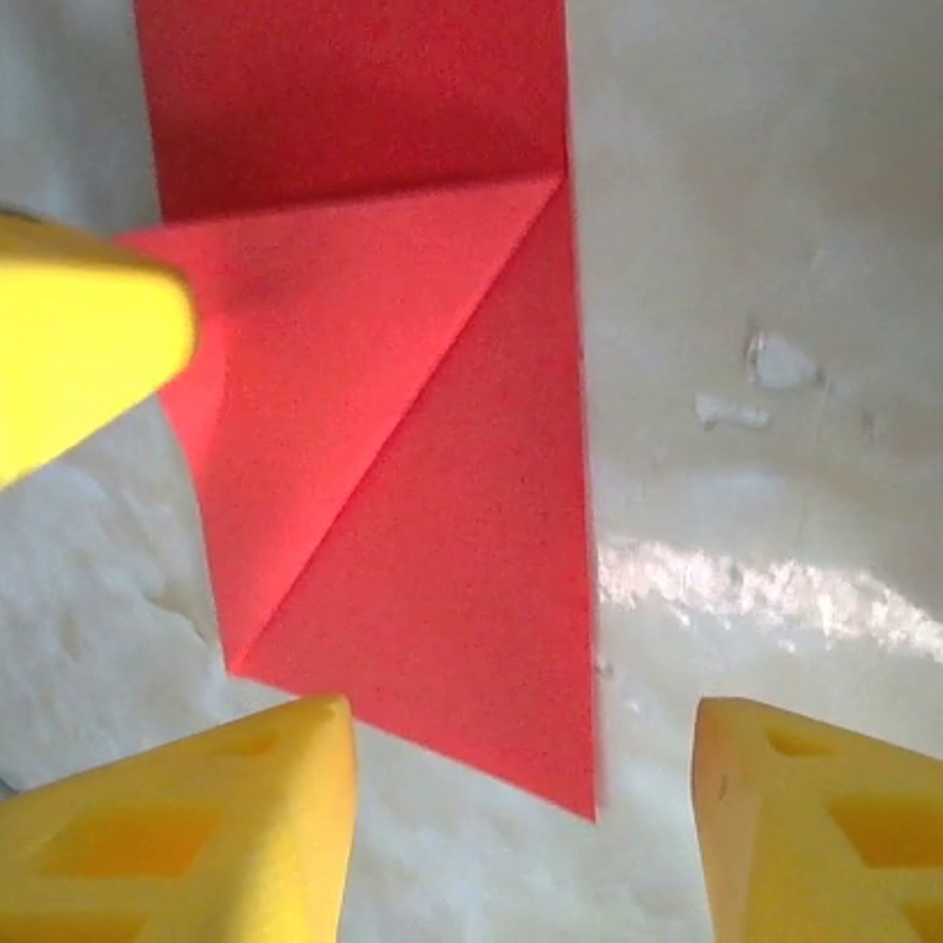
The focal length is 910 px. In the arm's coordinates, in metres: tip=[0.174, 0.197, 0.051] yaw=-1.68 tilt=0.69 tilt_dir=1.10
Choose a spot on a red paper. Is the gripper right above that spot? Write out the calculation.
Red paper: pixel (353, 24)
Going straight down, the gripper lands at: (715, 597)
Gap right in the picture ≈ -0.065 m
Gap up in the picture ≈ 0.082 m
Picture right, in the arm's axes = (cos(yaw), sin(yaw)) = (cos(-1.68), sin(-1.68)) = (-0.109, -0.994)
Picture up, in the arm's axes = (-sin(yaw), cos(yaw)) = (0.994, -0.109)
Move = gap right × picture right + gap up × picture up = -0.065 × (-0.109, -0.994) + 0.082 × (0.994, -0.109) = (0.089, 0.056) m
Target = tip + move = (0.174, 0.197) + (0.089, 0.056) = (0.263, 0.253) m
Length of the move = √(0.089² + 0.056²) = 0.105 m
Lined up (within 0.02 m)? 0.105 ≥ 0.02, so no
